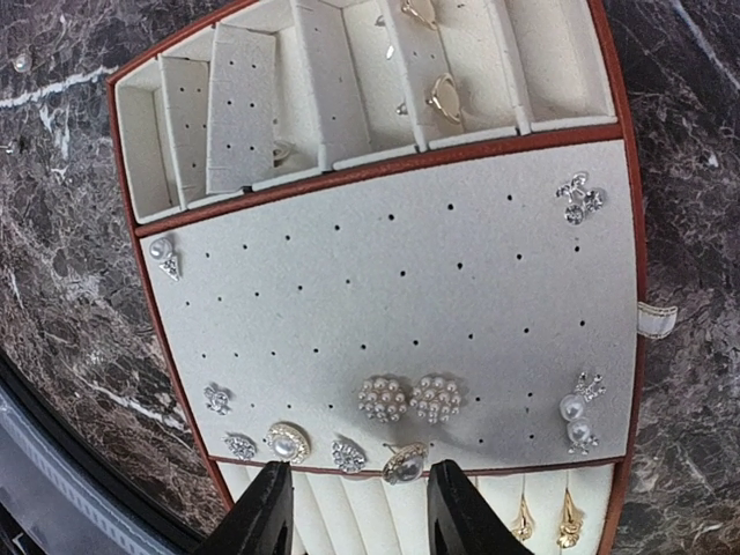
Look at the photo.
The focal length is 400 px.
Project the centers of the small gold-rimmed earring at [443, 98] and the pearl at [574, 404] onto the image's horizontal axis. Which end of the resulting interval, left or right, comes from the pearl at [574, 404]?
right

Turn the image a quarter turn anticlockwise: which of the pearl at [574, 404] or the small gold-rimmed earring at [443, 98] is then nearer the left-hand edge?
the small gold-rimmed earring

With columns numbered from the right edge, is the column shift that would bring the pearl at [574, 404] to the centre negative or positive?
positive

